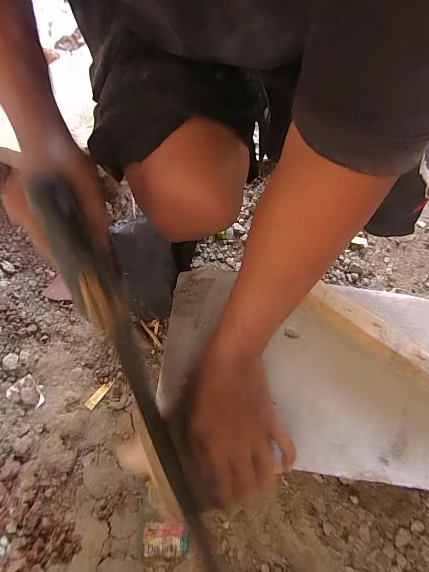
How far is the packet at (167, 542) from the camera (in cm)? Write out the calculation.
Edges: (142, 539), (187, 539)
True size ~ 7.0 cm
Size in the image = 187 - 142 = 45 px
Focal length ~ 300 px
Distance from the camera = focal length * true size / size in the image = 300 * 7.0 / 45 = 46.7 cm
